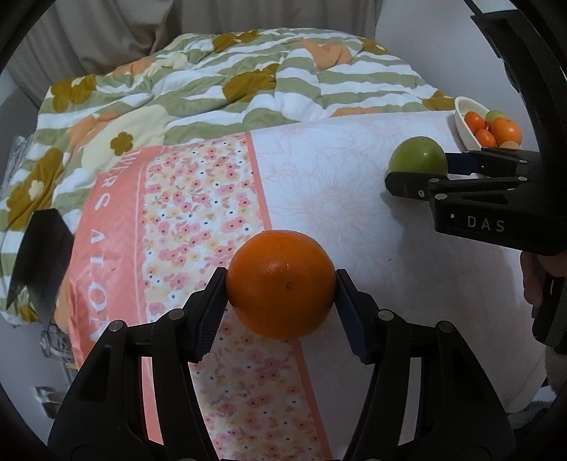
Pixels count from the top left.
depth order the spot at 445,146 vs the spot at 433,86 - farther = The spot at 433,86.
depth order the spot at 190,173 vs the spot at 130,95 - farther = The spot at 130,95.
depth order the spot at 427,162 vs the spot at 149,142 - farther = The spot at 149,142.
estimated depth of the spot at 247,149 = 19.3 cm.
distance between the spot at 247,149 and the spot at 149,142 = 41.7 cm.
